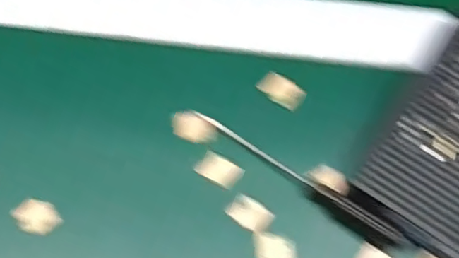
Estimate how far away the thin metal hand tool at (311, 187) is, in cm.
32.1
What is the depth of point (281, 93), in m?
0.335
